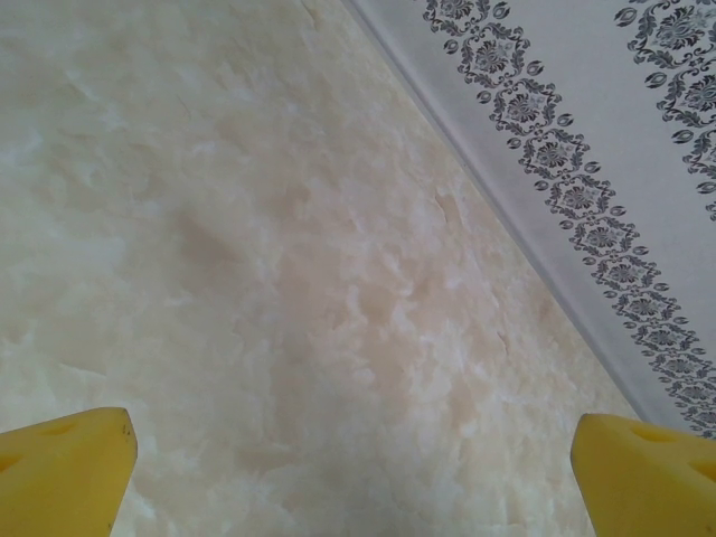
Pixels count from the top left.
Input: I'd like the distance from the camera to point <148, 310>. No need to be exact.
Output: around 260 millimeters
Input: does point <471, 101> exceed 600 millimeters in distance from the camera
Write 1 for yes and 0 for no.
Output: 0
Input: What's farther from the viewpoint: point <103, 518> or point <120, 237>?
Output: point <120, 237>
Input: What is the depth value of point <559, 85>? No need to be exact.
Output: around 405 millimeters
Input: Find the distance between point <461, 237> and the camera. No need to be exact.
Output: around 453 millimeters
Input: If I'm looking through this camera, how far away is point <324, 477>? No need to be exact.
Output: around 311 millimeters
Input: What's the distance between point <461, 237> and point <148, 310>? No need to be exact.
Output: around 309 millimeters
